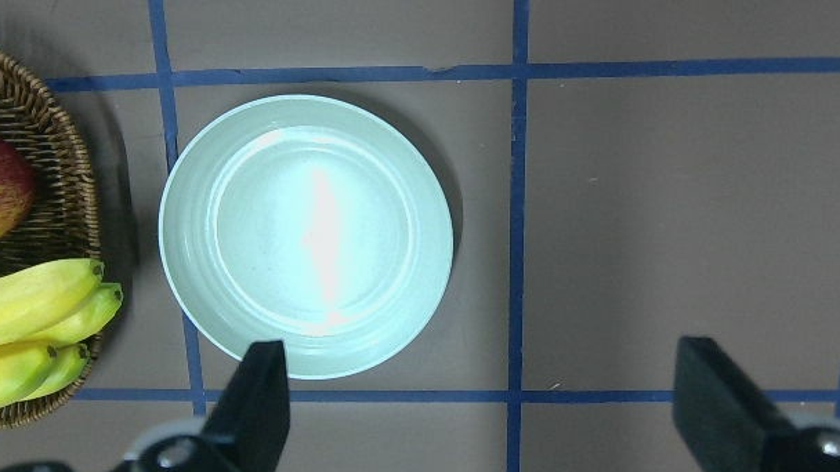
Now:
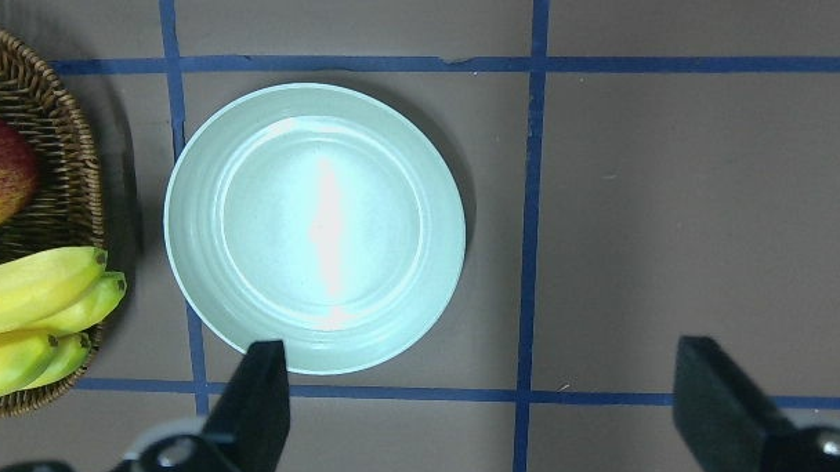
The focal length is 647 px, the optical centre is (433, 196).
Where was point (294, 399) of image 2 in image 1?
[292, 402]
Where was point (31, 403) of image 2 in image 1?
[31, 414]
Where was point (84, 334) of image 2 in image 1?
[83, 345]
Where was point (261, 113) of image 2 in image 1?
[251, 125]
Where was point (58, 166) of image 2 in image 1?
[55, 181]
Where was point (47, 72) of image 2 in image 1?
[42, 90]
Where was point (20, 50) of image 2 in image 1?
[15, 69]
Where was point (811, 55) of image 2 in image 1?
[785, 57]
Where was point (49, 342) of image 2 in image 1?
[48, 353]
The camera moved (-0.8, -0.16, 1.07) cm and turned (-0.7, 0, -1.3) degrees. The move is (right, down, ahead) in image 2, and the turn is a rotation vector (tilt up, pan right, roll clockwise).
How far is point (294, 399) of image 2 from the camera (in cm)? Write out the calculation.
In image 1: (292, 402)
Lens distortion: small
Corrected for the turn = (292, 402) rotated by (0.7, 0, 1.3) degrees = (288, 390)
Shift in y = 390 - 399 = -9 px, too small to triangulate
Estimated depth ≈ 48.3 cm
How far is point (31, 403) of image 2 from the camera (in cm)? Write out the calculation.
In image 1: (31, 414)
Lens distortion: small
Corrected for the turn = (31, 414) rotated by (0.7, 0, 1.3) degrees = (28, 396)
Shift in y = 396 - 403 = -7 px, too small to triangulate
Estimated depth ≈ 45.1 cm
